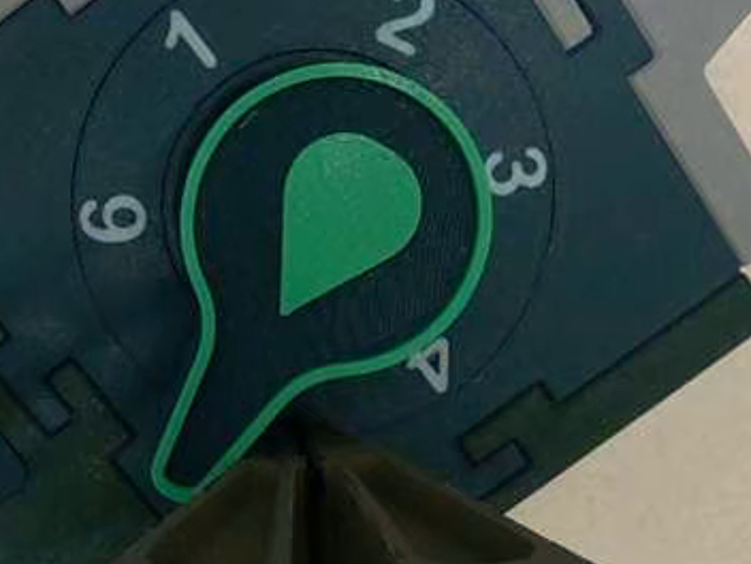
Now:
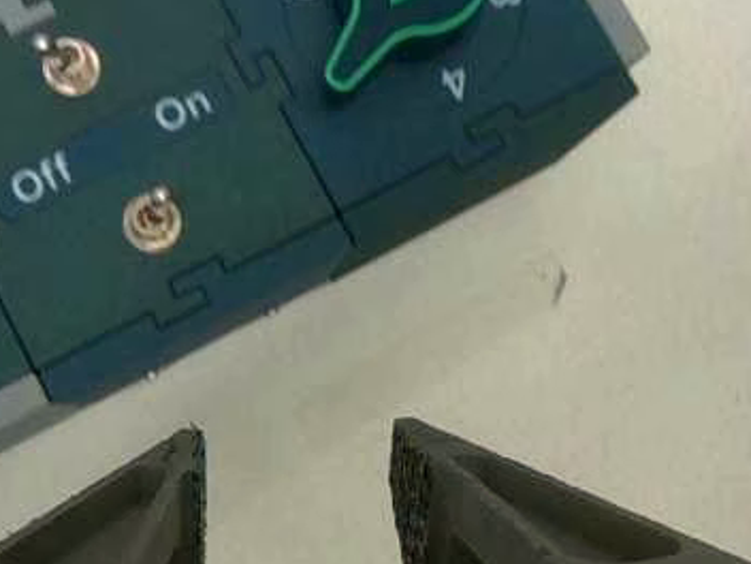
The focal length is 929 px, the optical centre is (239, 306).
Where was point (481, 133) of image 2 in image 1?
[486, 447]
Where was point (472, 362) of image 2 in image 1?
hidden
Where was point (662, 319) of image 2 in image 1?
[743, 437]
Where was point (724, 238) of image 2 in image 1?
out of view
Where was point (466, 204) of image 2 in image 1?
hidden
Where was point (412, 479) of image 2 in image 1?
on the gripper
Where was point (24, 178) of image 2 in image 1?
out of view
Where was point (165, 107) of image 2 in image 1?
out of view
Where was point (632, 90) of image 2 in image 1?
out of view
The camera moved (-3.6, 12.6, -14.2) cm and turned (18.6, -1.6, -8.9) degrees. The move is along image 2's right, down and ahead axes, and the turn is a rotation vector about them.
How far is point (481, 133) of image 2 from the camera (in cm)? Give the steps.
In image 1: (486, 447)
Lens distortion: small
Without the rotation = (486, 447) rotated by (-18.6, 1.6, 8.9) degrees = (492, 832)
Disparity in y = 832 − 133 = 699 px
Pixels from centre = 832 − 306 = 526 px
Depth = (focal length × move down − pixels from centre × move ahead) ÷ disparity = (929 × 12.6 − 526 × (-14.2)) ÷ 699 = (11705.4 − (-7469.2)) ÷ 699 = 19174.6 ÷ 699 = 27.4 cm
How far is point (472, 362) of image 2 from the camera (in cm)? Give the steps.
In image 1: hidden, so can't triangulate
Depth ≈ 35.4 cm
